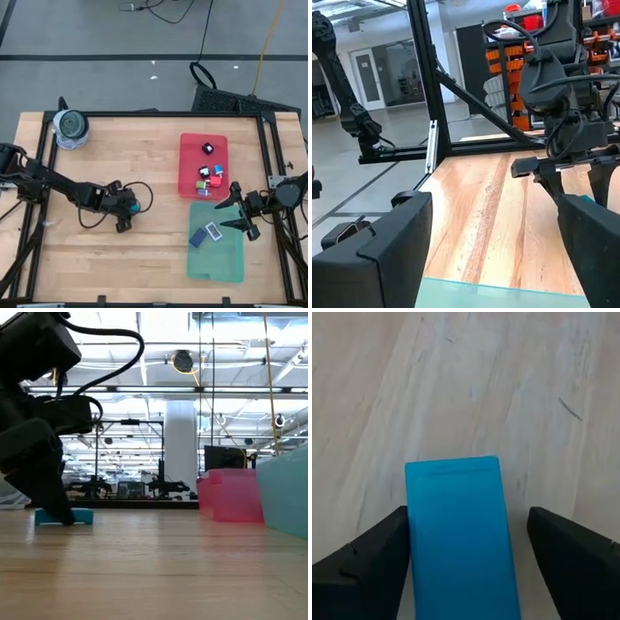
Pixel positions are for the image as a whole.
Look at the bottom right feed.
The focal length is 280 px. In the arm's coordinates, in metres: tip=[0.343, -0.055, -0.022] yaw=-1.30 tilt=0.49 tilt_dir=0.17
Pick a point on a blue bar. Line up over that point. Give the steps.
Blue bar: at (462, 536)
Spot straight below the gripper: (469, 517)
Error right in the image ~ -0.005 m
Error up in the image ~ -0.005 m
Image right, in the arm's axes = (cos(yaw), sin(yaw)) = (cos(-1.30), sin(-1.30)) = (0.267, -0.964)
Image up, in the arm's axes = (-sin(yaw), cos(yaw)) = (0.964, 0.267)
Move = error right * image right + error up * image up = -0.005 * (0.267, -0.964) + (-0.005) * (0.964, 0.267) = (-0.006, 0.003) m
Target = tip + move = (0.343, -0.055) + (-0.006, 0.003) = (0.337, -0.052) m
Distance to move = sqrt((-0.006)**2 + 0.003**2) = 0.007 m
Lined up already (within 0.02 m)? 0.007 < 0.02, so yes
